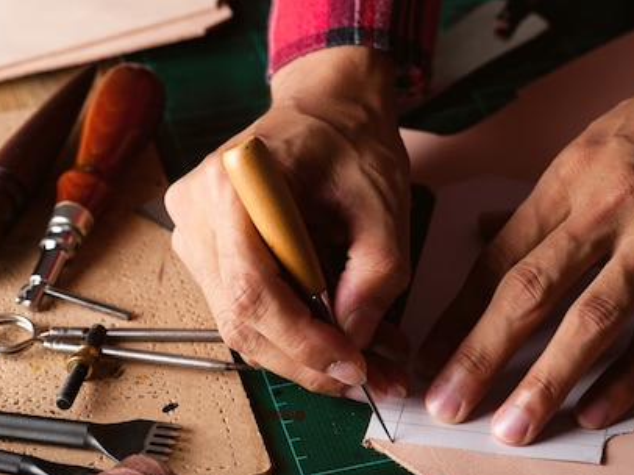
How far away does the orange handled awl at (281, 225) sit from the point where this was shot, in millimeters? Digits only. 650
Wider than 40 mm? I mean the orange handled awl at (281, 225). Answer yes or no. no
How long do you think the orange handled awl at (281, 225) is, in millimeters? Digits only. 125
